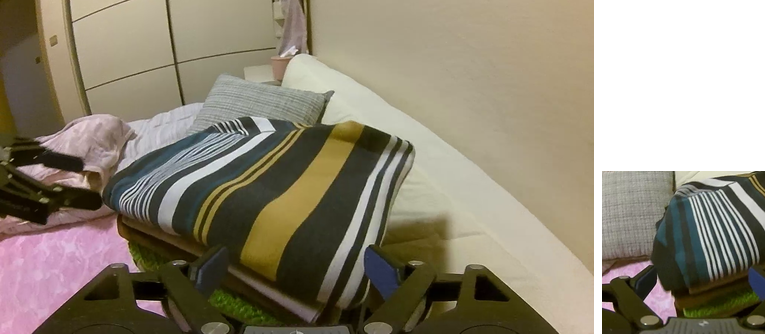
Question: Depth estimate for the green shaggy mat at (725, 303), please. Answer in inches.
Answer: The camera is 9.4 inches from the green shaggy mat at (725, 303).

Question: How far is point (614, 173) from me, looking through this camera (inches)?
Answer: Point (614, 173) sits about 24.4 inches away.

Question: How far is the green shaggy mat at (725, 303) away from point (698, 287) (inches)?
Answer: Approximately 2.5 inches.

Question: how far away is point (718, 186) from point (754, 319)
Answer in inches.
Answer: Just about 11.0 inches.

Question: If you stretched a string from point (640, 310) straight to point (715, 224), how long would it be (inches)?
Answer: Best guess: 6.7 inches.

